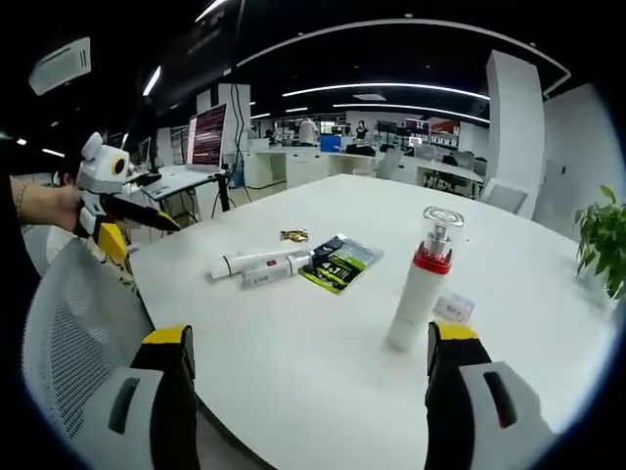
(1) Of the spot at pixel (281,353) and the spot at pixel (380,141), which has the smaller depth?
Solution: the spot at pixel (281,353)
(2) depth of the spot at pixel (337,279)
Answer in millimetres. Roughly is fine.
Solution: about 340 millimetres
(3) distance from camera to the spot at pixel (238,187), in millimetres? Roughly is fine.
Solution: about 4019 millimetres
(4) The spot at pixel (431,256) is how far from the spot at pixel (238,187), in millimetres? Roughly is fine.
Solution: about 4297 millimetres
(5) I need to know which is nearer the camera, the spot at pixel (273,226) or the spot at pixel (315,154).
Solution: the spot at pixel (273,226)
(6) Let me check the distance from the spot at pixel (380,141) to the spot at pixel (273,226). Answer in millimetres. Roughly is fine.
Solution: about 5800 millimetres
